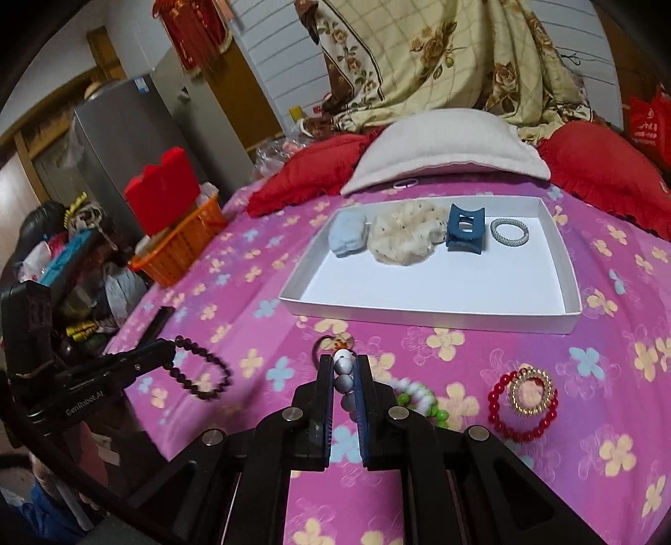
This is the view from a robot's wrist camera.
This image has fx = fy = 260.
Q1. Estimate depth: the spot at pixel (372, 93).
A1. 31 in

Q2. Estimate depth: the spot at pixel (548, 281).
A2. 9 in

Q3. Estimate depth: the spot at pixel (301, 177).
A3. 24 in

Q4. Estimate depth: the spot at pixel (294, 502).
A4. 7 in

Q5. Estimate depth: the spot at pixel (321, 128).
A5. 36 in

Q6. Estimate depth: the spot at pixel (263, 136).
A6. 49 in

